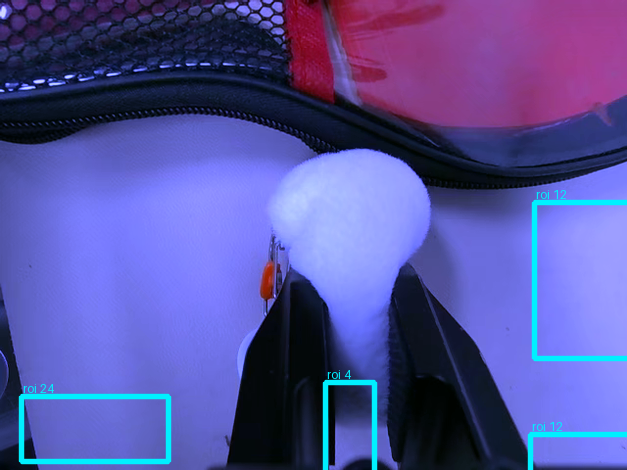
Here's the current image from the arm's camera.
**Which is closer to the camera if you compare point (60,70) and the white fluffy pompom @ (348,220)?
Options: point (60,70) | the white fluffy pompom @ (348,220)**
the white fluffy pompom @ (348,220)

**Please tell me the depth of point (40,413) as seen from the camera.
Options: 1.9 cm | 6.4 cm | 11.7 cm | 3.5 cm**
11.7 cm

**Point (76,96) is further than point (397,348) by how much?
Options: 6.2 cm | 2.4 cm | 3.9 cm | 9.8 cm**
3.9 cm

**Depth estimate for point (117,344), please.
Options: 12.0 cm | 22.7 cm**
12.0 cm

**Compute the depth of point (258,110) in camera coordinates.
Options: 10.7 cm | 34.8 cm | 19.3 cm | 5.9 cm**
10.7 cm

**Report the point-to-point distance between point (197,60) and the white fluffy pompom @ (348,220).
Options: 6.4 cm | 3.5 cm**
6.4 cm

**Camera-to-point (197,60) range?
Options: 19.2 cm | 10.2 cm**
10.2 cm

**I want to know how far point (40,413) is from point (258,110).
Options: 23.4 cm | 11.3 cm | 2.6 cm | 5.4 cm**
11.3 cm

